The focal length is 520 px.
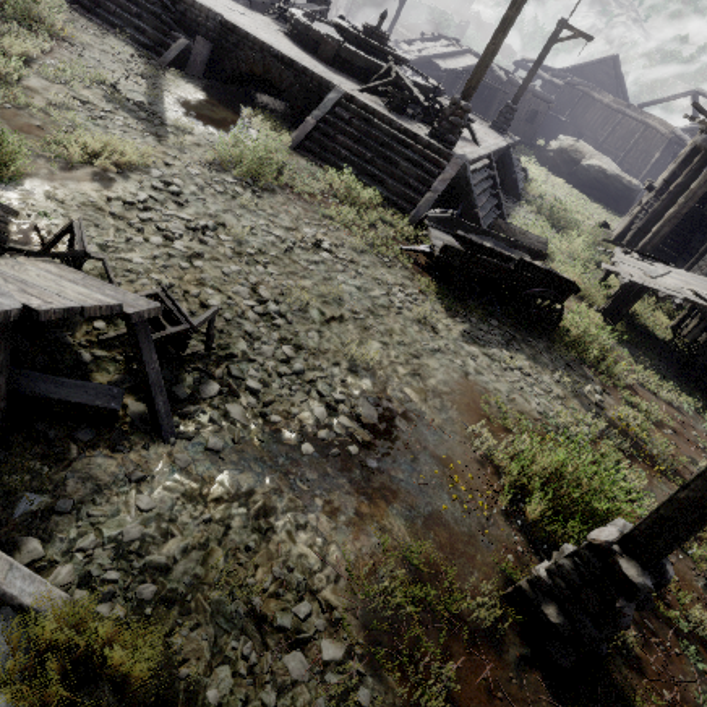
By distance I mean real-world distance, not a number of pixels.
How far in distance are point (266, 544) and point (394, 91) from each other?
42.1 ft

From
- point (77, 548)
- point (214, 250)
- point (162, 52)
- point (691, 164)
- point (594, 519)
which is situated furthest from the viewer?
point (691, 164)

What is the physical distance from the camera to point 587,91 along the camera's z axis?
1541 inches

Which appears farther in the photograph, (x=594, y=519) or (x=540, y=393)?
(x=540, y=393)

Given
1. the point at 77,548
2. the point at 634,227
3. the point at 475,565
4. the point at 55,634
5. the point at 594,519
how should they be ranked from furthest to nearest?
the point at 634,227 → the point at 594,519 → the point at 475,565 → the point at 77,548 → the point at 55,634

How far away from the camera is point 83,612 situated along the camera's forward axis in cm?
343

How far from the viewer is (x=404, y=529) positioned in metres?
5.35

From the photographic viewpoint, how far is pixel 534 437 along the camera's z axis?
759 centimetres

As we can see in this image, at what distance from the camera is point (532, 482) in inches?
252

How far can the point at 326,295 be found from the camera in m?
7.96

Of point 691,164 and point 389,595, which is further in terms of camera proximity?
point 691,164

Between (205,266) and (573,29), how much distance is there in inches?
776

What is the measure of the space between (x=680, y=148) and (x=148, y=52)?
3570 centimetres

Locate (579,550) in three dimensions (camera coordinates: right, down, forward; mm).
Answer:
(1968, 1675, 4785)

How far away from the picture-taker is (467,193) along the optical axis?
42.0ft

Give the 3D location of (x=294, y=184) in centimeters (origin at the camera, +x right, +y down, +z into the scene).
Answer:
(-126, -364, 1067)

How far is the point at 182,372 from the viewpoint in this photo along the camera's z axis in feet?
18.1

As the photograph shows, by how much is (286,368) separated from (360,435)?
1166 mm

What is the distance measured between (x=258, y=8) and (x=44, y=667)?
20.8 m

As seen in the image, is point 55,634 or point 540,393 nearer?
point 55,634

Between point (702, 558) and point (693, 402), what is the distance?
16.4 feet

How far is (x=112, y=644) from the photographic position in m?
3.50

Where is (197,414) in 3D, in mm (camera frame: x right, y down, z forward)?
(-1531, 563, 5181)
